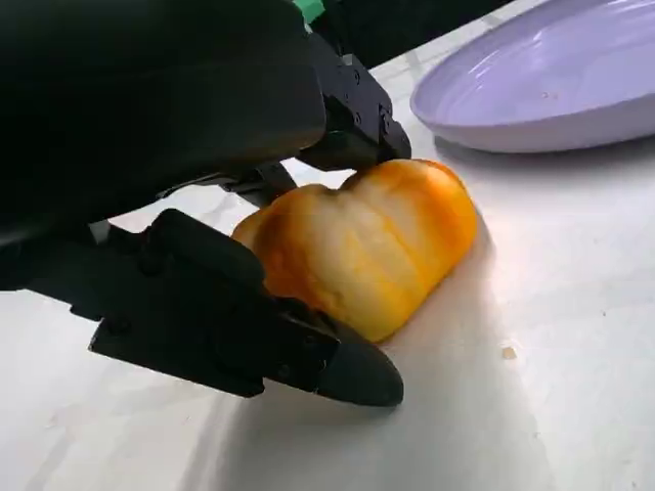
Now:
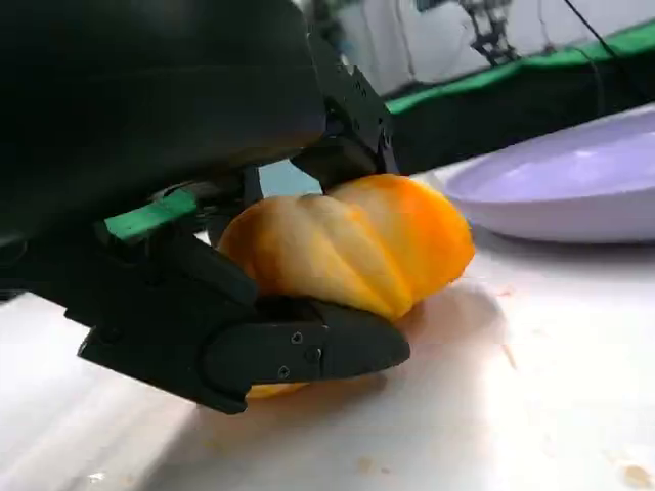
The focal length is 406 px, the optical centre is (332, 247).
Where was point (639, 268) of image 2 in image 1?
[552, 180]
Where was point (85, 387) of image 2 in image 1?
hidden
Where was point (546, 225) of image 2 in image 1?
[481, 145]
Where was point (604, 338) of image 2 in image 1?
[507, 253]
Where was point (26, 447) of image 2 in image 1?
[105, 375]
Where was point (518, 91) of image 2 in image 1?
out of view
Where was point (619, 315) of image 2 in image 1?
[524, 230]
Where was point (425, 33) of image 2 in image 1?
out of view
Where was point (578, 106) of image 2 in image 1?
out of view
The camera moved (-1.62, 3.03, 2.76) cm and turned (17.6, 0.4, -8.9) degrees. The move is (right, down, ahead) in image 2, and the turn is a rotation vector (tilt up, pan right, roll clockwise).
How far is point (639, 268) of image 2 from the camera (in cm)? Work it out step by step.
Match in image 1: (552, 180)
Lens distortion: small
Corrected for the turn = (552, 180) rotated by (-17.6, -0.4, 8.9) degrees = (548, 340)
Parallax in x = 548 - 639 = -91 px
Pixels from centre = 548 - 332 = 216 px
Depth = (focal length * move right - pixels from centre * move ahead) / parallax = (406 * (-1.62) - 216 * 2.76) / (-91) = (-657.72 - 596.16) / (-91) = -1253.88 / (-91) = 13.8 cm
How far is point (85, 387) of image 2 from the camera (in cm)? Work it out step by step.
Match in image 1: hidden, so can't triangulate
Depth ~ 18.6 cm
